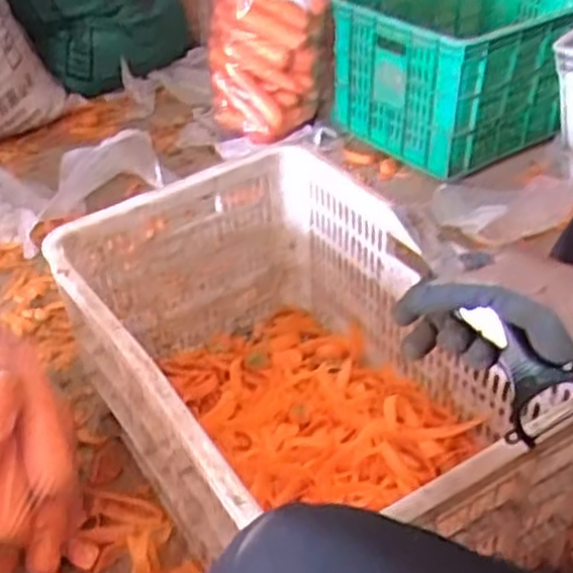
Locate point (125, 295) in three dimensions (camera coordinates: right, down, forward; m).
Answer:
(-0.201, 0.011, 0.938)

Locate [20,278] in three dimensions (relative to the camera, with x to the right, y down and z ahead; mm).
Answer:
(-439, -13, 1228)

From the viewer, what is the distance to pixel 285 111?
1.502 metres

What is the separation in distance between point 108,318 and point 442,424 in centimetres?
40.5

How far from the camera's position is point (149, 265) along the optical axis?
938 mm

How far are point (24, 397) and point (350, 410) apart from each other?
0.367 meters

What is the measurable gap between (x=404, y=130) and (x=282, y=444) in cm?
75.5

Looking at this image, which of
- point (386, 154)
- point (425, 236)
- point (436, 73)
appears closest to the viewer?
point (425, 236)

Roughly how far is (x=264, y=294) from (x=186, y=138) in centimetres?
60.7

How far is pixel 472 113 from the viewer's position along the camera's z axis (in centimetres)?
131.7

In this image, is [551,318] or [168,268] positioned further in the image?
[168,268]

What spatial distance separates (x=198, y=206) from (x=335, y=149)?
24.44 inches

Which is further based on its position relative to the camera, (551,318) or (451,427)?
(451,427)

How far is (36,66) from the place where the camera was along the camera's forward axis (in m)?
1.640

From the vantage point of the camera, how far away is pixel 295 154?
3.175 feet

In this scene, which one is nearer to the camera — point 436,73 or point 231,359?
point 231,359

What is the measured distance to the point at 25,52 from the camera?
1.605 metres

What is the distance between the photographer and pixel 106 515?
85.4cm

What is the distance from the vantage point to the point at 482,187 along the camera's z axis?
1.386 m

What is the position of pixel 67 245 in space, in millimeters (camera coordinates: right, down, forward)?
(-252, -48, 860)

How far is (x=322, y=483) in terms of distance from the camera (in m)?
0.817

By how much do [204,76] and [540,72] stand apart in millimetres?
802

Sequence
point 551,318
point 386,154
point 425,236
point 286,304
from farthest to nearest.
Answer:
point 386,154
point 286,304
point 425,236
point 551,318
